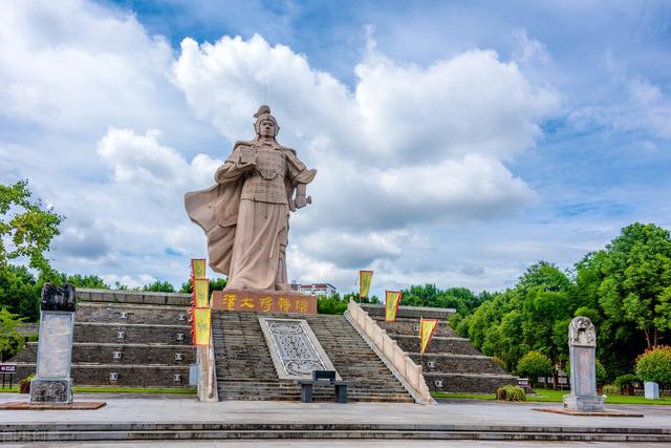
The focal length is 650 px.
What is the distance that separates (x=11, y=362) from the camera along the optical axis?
25.0 m

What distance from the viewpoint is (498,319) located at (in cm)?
5659

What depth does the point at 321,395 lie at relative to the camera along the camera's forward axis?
66.3 ft

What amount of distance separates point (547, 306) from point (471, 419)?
104 feet

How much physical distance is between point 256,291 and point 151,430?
1714 cm

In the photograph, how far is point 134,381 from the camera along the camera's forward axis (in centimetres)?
2431

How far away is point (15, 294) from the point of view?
50.7m

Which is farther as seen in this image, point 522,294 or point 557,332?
point 522,294

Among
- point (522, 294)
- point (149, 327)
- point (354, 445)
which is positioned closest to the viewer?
point (354, 445)

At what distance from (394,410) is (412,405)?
264cm

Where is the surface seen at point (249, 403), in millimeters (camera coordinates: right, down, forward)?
(-2470, 5120, 18516)

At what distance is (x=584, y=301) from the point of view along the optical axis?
4341cm

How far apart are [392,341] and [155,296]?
11.8 metres

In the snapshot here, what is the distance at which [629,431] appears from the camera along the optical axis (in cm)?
1402

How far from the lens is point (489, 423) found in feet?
46.0

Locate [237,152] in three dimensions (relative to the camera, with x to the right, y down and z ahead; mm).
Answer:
(-4607, -3351, 30469)

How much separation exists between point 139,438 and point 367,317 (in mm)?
16274

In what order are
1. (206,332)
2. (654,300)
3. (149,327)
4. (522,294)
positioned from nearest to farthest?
(206,332) → (149,327) → (654,300) → (522,294)

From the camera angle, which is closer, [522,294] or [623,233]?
[623,233]

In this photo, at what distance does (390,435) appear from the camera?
12969 millimetres

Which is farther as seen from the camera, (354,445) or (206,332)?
(206,332)

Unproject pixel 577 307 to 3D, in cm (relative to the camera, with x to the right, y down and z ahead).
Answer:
(1644, 570, 4409)

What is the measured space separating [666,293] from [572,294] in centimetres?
986
